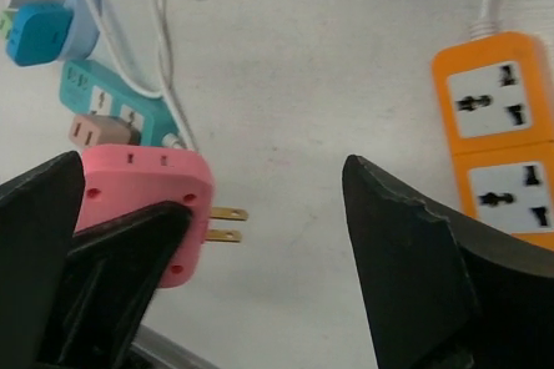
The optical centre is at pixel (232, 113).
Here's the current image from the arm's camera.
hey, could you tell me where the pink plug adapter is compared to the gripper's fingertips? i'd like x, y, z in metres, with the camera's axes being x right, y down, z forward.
[-0.032, 0.007, 0.031]
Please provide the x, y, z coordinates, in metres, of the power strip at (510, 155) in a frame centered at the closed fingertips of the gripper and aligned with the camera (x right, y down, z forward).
[0.142, 0.004, 0.088]
